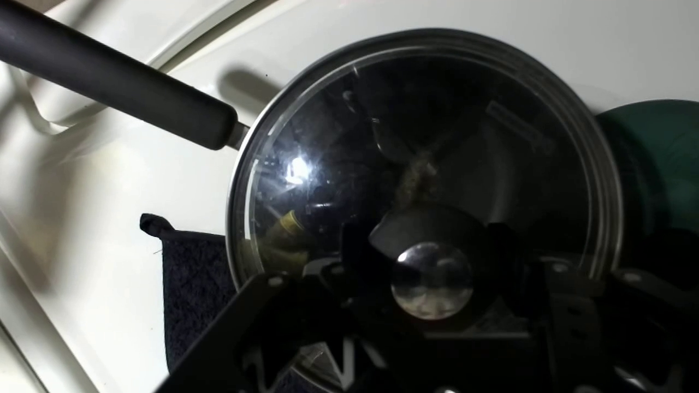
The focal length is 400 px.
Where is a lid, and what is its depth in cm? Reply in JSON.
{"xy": [428, 116], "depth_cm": 18.8}
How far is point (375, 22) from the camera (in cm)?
31.5
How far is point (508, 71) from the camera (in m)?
0.183
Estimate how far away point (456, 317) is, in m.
0.142
